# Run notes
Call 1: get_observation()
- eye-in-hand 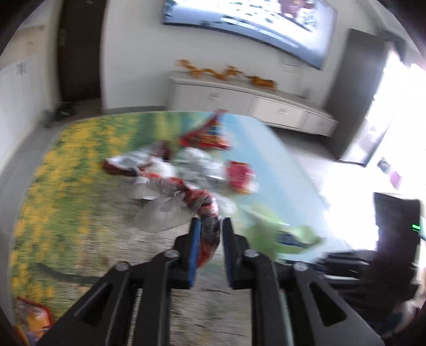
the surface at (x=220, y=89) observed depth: 102.0 cm
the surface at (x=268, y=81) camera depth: 118.0 cm
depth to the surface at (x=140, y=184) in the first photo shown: 16.4 cm
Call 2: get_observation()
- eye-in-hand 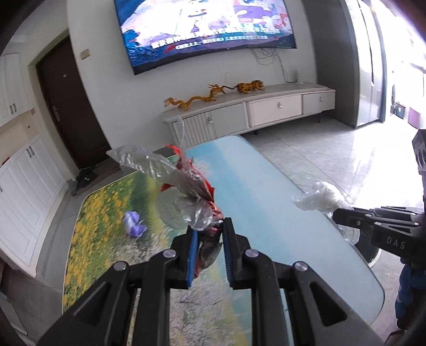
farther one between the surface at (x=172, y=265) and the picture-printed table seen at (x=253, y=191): The picture-printed table seen at (x=253, y=191)
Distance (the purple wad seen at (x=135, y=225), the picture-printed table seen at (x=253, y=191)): 24.5 cm
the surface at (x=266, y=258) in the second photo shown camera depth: 7.2 cm
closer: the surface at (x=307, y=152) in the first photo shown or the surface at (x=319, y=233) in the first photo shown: The surface at (x=319, y=233) in the first photo shown
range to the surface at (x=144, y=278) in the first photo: 6.4 cm
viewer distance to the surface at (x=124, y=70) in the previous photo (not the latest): 96.1 cm
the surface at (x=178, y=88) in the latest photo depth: 119.4 cm
